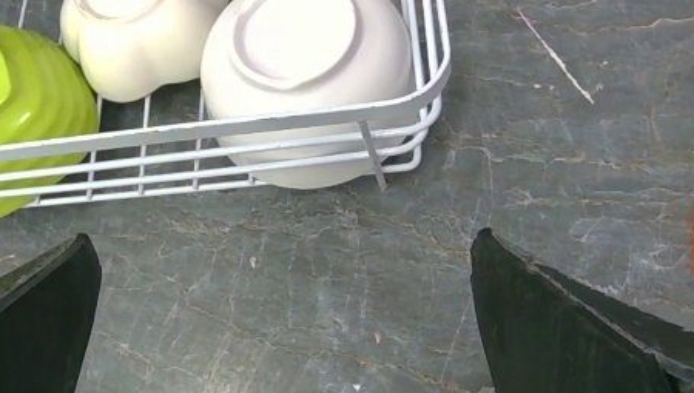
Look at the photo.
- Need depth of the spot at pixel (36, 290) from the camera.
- 10.9 cm
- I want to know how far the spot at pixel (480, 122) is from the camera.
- 34.6 cm
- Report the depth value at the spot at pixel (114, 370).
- 32.6 cm
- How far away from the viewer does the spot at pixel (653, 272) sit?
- 30.6 cm
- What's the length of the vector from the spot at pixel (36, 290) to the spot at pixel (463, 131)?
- 26.6 cm
